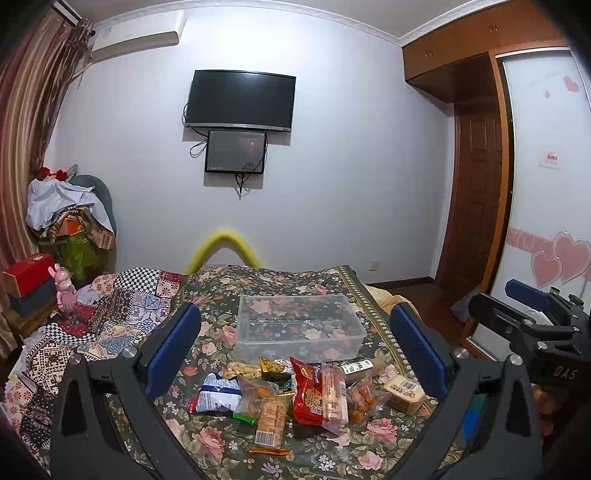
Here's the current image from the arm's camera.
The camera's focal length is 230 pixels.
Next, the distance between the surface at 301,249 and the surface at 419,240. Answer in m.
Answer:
Taking depth into account, the surface at 301,249 and the surface at 419,240 are 1.25 meters apart.
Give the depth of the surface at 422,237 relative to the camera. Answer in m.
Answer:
From where the picture was taken, the surface at 422,237 is about 2.06 meters away.
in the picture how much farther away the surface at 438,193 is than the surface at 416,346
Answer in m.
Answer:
The distance from the camera to the surface at 438,193 exceeds that to the surface at 416,346 by 1.90 meters.
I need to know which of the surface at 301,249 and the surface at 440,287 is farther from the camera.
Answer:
In terms of distance to the camera, between the surface at 301,249 and the surface at 440,287 the larger belongs to the surface at 440,287.
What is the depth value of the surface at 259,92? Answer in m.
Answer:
From the viewpoint of this photo, the surface at 259,92 is 1.30 meters away.
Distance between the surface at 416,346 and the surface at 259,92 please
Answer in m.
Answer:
The actual distance between the surface at 416,346 and the surface at 259,92 is close to 1.64 meters.
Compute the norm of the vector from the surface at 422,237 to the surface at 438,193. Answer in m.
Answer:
A straight line from the surface at 422,237 to the surface at 438,193 would be 0.50 meters long.
